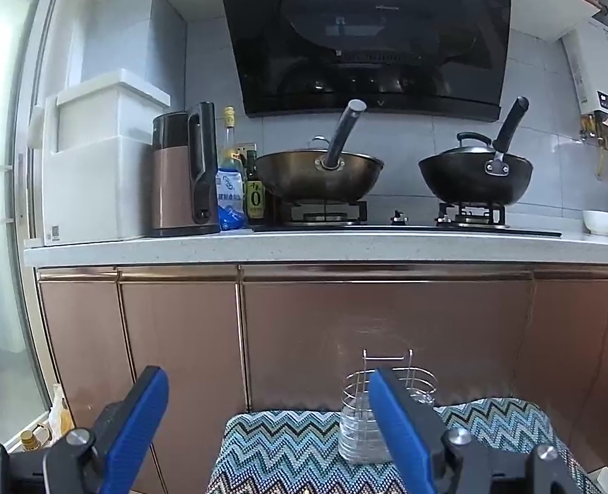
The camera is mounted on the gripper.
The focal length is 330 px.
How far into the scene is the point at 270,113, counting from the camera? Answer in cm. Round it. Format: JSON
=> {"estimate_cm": 106}
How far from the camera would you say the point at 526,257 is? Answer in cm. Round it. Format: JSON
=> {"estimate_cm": 52}
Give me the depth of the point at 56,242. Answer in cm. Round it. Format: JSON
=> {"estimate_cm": 59}
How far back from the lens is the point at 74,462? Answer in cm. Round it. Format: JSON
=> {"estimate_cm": 5}
